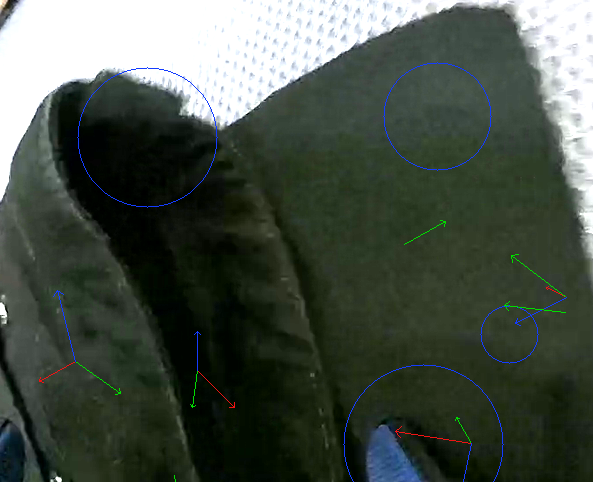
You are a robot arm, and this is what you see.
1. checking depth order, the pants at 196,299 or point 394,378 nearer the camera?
point 394,378
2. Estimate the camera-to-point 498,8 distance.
around 0.120 metres
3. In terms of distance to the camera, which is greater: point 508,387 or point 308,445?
point 308,445
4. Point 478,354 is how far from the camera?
around 0.106 metres
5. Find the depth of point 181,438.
around 0.109 metres
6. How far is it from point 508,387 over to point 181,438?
around 0.069 metres
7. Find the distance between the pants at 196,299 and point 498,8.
around 0.108 metres
